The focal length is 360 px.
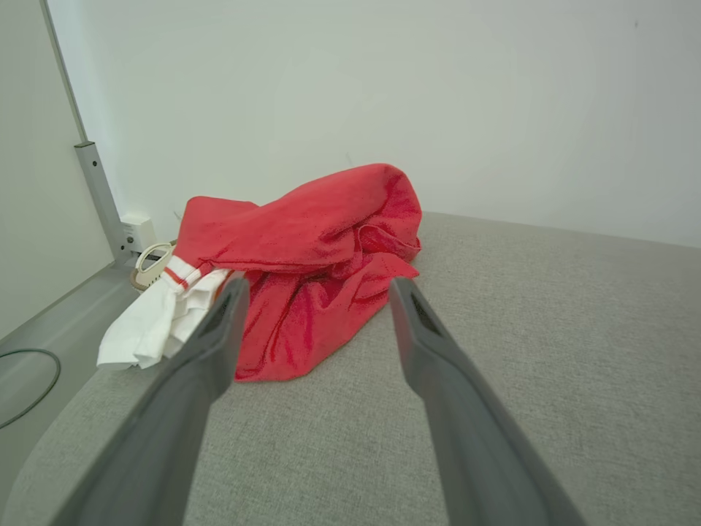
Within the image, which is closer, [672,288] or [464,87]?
[672,288]

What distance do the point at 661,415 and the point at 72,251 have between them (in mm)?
989

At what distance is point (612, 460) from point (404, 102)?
1.776 ft

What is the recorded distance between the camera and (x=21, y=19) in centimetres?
56.4

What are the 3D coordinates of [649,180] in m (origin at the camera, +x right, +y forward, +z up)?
(0.443, 0.552, 0.123)

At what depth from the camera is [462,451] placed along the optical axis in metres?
0.064

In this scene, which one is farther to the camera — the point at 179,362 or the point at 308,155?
the point at 308,155

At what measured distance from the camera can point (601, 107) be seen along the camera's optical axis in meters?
0.526

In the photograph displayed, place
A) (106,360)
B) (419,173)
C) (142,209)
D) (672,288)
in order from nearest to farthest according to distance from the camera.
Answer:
(106,360)
(672,288)
(419,173)
(142,209)

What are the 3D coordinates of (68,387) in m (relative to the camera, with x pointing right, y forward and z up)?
(-0.571, 0.662, -0.255)

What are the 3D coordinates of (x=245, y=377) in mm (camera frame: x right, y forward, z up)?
(-71, 238, -78)

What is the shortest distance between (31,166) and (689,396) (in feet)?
3.207

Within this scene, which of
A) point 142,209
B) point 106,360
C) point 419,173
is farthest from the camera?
point 142,209

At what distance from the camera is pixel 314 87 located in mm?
613

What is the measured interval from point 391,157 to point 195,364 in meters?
0.609

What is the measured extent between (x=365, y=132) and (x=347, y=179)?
37.0 cm

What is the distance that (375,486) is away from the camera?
0.189 metres

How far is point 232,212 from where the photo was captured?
261 millimetres

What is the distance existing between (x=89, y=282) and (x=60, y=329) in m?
0.134

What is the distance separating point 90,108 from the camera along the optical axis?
75.8 cm

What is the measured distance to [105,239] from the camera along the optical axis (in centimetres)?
83.9

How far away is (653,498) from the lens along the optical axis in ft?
0.594

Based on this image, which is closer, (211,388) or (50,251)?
(211,388)
